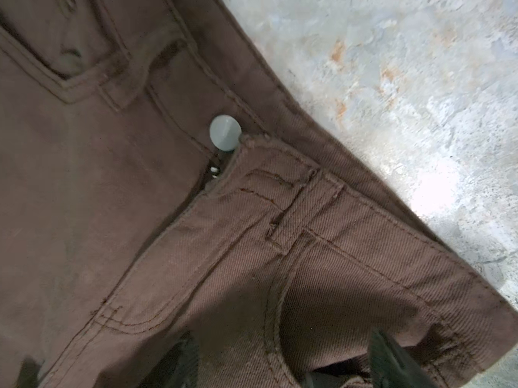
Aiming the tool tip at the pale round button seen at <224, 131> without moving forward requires 0.031 metres left and 0.053 metres up.
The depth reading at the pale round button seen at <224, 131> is 0.144 metres.
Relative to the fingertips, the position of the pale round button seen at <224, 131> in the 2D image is higher.
